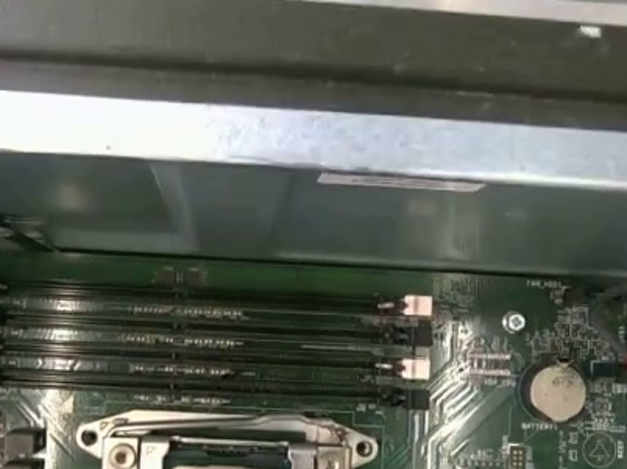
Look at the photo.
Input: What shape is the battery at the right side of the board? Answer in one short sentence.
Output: The battery is round, like a coin.
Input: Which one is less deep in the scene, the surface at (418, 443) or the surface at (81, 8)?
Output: The surface at (81, 8)
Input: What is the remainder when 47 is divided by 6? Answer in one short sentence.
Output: The remainder is 5.
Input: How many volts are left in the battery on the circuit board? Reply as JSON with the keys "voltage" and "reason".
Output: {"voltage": null, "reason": "The photo can't show how much charge the battery has left."}
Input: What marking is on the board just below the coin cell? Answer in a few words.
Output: White printed lettering
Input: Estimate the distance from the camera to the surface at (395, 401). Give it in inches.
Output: Approx. 7.9 inches
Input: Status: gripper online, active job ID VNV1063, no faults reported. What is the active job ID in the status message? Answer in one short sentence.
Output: The active job ID is VNV1063.
